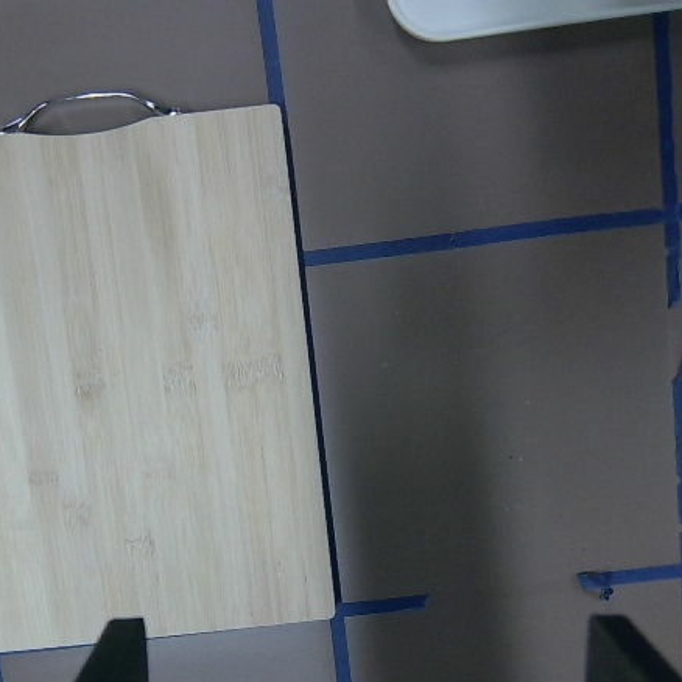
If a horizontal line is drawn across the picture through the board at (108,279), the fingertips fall below it.
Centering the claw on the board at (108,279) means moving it 139 mm to the left and 85 mm up.
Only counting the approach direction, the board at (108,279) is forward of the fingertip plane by 305 mm.
